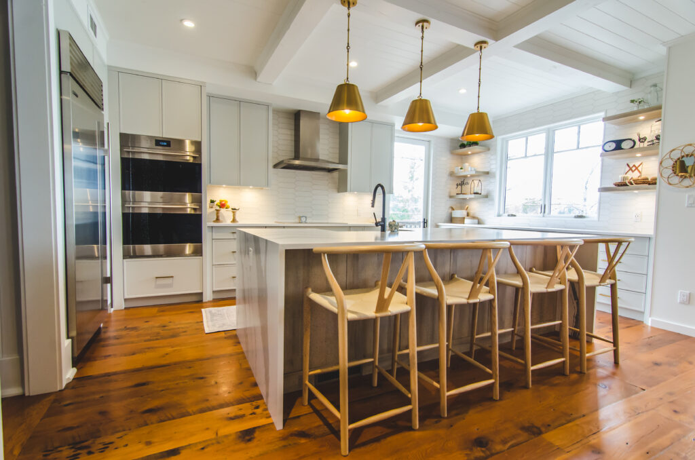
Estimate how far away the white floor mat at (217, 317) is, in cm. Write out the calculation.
Edges: (202, 321), (236, 317)
Real size ≈ 32.4 cm
Apparent size = √((236 - 202)² + (321 - 317)²) = 34 px
Focal length ≈ 340 px
Distance = focal length × real size / apparent size = 340 × 32.4 / 34 = 324.0 cm
